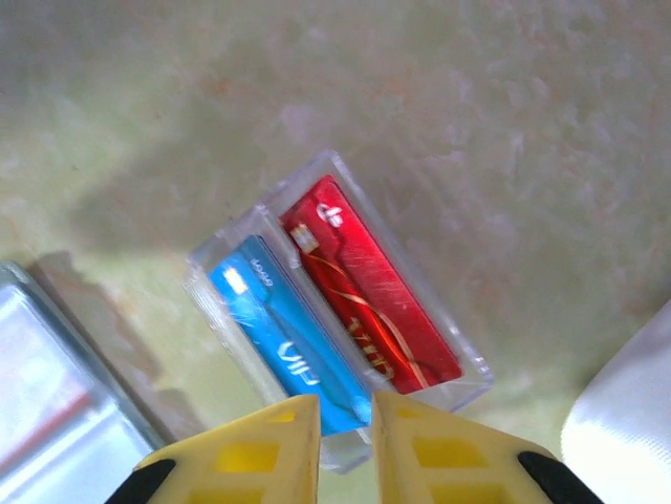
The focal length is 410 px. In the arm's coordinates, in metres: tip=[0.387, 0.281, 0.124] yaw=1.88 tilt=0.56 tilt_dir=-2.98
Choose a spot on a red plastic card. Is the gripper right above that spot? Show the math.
Red plastic card: at (367, 289)
Going straight down, the gripper lands at: (330, 368)
Offset right in the image ≈ 0.015 m
Offset up in the image ≈ 0.030 m
Image right, in the arm's axes = (cos(yaw), sin(yaw)) = (cos(1.88), sin(1.88)) = (-0.304, 0.953)
Image up, in the arm's axes = (-sin(yaw), cos(yaw)) = (-0.953, -0.304)
Move = offset right × image right + offset up × image up = 0.015 × (-0.304, 0.953) + 0.030 × (-0.953, -0.304) = (-0.033, 0.005) m
Goal = tip + move = (0.387, 0.281) + (-0.033, 0.005) = (0.354, 0.286) m
Distance to move = √((-0.033)² + 0.005²) = 0.033 m
Lined up (within 0.02 m)? 0.033 ≥ 0.02, so no
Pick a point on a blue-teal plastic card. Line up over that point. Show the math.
Blue-teal plastic card: at (288, 340)
Going straight down, the gripper lands at: (330, 368)
Offset right in the image ≈ -0.016 m
Offset up in the image ≈ 0.010 m
Image right, in the arm's axes = (cos(yaw), sin(yaw)) = (cos(1.88), sin(1.88)) = (-0.304, 0.953)
Image up, in the arm's axes = (-sin(yaw), cos(yaw)) = (-0.953, -0.304)
Move = offset right × image right + offset up × image up = -0.016 × (-0.304, 0.953) + 0.010 × (-0.953, -0.304) = (-0.005, -0.018) m
Goal = tip + move = (0.387, 0.281) + (-0.005, -0.018) = (0.382, 0.263) m
Distance to move = √((-0.005)² + (-0.018)²) = 0.019 m
Lined up already (within 0.02 m)? 0.019 < 0.02, so yes
